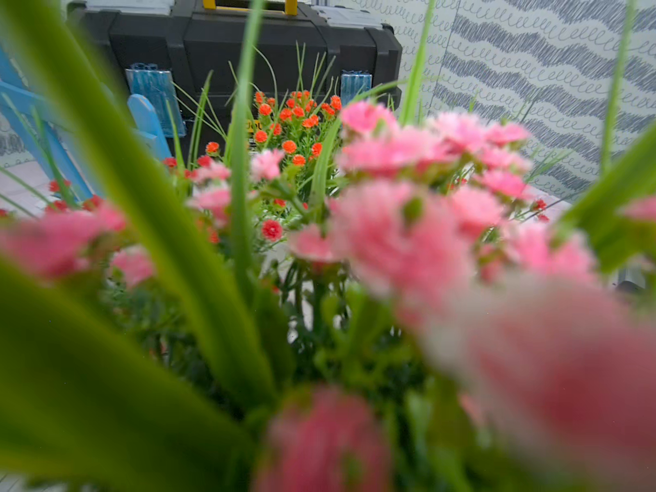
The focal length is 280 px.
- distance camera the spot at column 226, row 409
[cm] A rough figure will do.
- Close to 7 cm.
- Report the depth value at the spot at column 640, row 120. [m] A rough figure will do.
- That's 0.38 m.
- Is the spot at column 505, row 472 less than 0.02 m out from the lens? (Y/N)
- N.
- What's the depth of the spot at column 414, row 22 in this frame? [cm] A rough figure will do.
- It's about 54 cm away.
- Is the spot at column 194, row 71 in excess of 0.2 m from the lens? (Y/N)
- Y.
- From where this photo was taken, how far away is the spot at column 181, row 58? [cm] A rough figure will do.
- Around 32 cm.
